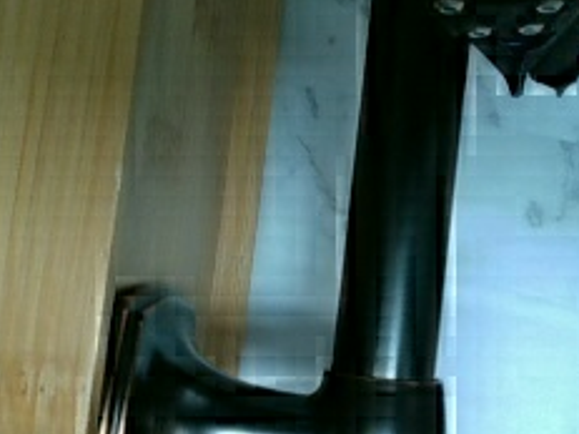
estimated depth of the point at <357, 26> (centimeters) = 22.7
depth reading for the point at <507, 267> (centimeters) = 21.5
lens-to-point at <251, 349> distance (centimeters) = 22.3
the point at <264, 359> range from camera (centimeters) = 22.3
the point at <507, 267> distance from the point at <317, 209> (centimeters) = 5.7
depth of the point at <352, 13> (centimeters) = 22.7
the point at <317, 209> depth from viewpoint (centimeters) = 22.5
